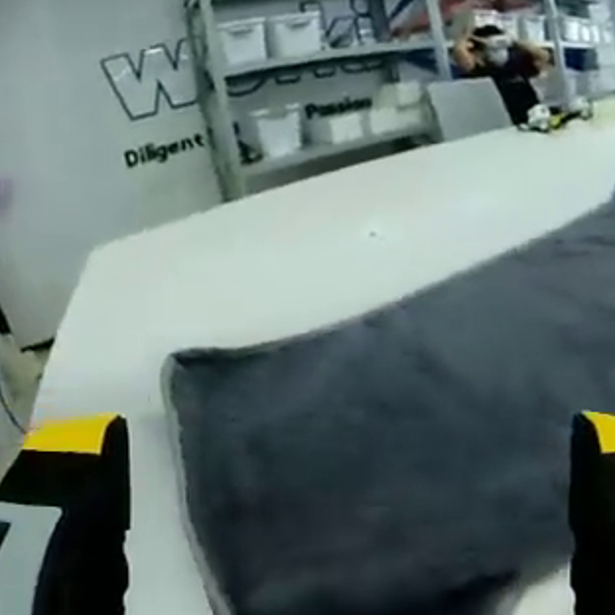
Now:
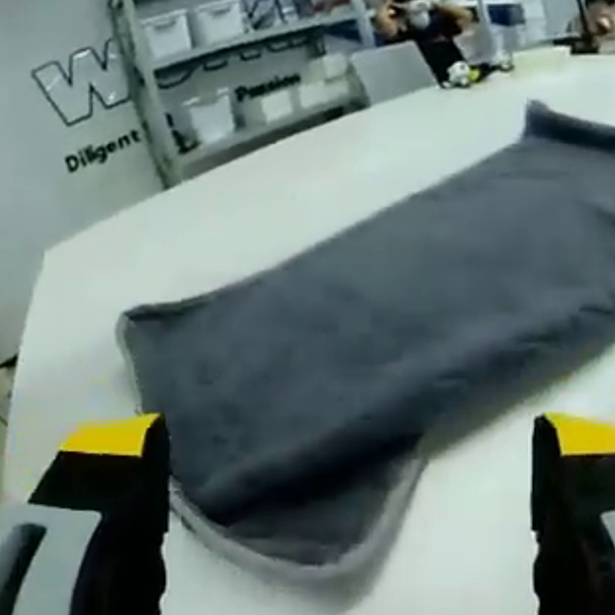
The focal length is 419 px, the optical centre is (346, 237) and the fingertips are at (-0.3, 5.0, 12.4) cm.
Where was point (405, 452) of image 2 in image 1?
[500, 584]
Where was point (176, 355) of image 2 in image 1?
[229, 416]
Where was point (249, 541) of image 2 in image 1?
out of view
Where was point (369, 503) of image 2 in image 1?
out of view
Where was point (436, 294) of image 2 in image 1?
[534, 383]
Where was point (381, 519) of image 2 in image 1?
out of view
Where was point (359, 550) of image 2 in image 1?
out of view
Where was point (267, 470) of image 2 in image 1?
[335, 590]
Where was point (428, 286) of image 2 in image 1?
[525, 372]
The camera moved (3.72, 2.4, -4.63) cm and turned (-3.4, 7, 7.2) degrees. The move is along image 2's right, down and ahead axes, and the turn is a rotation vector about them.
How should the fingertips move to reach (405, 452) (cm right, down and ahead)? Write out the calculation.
In image 1: (500, 584)
Lens distortion: too large to triangulate
Depth by eye ≈ 18.5 cm
Right of the camera ≈ 2.9 cm
Down from the camera ≈ 10.6 cm
Offset = (right, down, depth) - fingertips = (2.9, 10.6, 18.5) - (-0.3, 5.0, 12.4) = (3.2, 5.6, 6.1) cm
Would the fingertips close on that exact spot? no
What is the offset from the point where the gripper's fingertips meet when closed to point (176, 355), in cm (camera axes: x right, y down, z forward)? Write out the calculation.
In image 1: (229, 416)
Lens distortion: too large to triangulate
Depth by eye ≈ 31.0 cm
Right of the camera ≈ -13.7 cm
Down from the camera ≈ 9.6 cm
Offset = (right, down, depth) - fingertips = (-13.7, 9.6, 31.0) - (-0.3, 5.0, 12.4) = (-13.4, 4.6, 18.6) cm
Would the fingertips close on that exact spot? no
